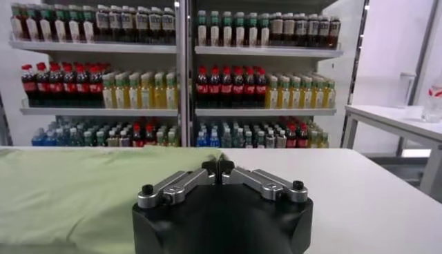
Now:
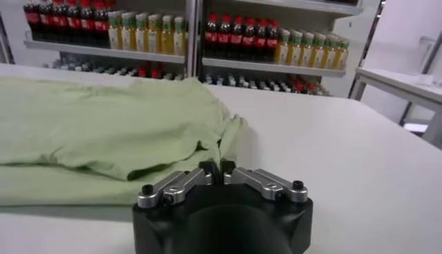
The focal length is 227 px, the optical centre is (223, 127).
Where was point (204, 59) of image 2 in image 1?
[197, 109]
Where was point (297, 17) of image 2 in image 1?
[282, 63]
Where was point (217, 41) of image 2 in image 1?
[209, 92]
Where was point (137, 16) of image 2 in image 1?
[130, 76]
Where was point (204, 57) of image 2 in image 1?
[197, 108]
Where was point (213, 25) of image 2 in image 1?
[204, 77]
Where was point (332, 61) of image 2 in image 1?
[321, 100]
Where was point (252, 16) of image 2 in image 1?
[239, 66]
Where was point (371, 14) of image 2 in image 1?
[351, 55]
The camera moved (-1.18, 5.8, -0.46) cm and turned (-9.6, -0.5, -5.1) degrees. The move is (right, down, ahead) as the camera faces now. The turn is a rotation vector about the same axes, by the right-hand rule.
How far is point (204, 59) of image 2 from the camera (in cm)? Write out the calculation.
Same point in image 1: (197, 109)
Lens distortion: small
Corrected for the turn = (197, 109) rotated by (9.6, 0.5, 5.1) degrees = (202, 68)
Disparity in y = 68 - 59 = 9 px, too small to triangulate
Depth by eye ~ 128.4 cm
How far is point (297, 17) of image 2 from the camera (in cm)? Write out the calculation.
Same point in image 1: (282, 63)
Lens distortion: small
Corrected for the turn = (282, 63) rotated by (9.6, 0.5, 5.1) degrees = (295, 25)
Disparity in y = 25 - 17 = 8 px, too small to triangulate
Depth by eye ~ 152.2 cm
